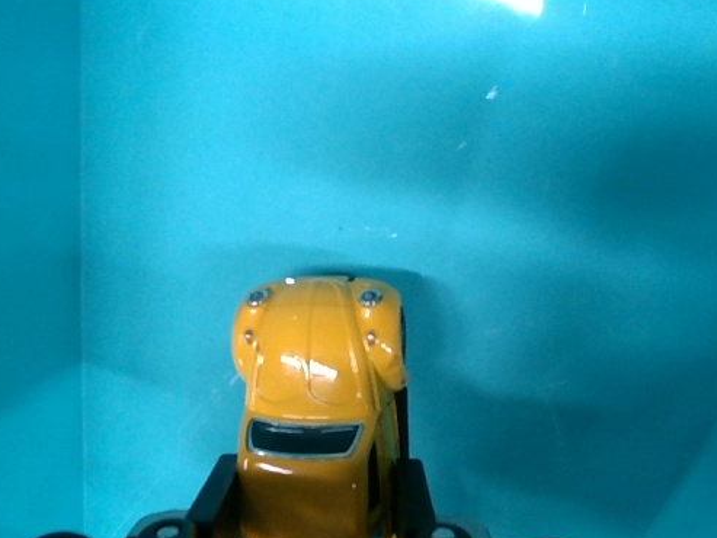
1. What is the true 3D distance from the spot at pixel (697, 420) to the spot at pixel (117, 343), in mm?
They're about 206 mm apart.
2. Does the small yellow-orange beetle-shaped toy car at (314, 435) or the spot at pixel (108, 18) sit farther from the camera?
The spot at pixel (108, 18) is further away.
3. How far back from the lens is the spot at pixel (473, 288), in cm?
Approximately 17.6 cm.
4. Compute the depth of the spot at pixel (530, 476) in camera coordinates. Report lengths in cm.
19.5 cm.
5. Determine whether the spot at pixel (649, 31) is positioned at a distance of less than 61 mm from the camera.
No.
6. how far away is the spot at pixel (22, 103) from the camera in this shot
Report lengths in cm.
Approximately 16.5 cm.
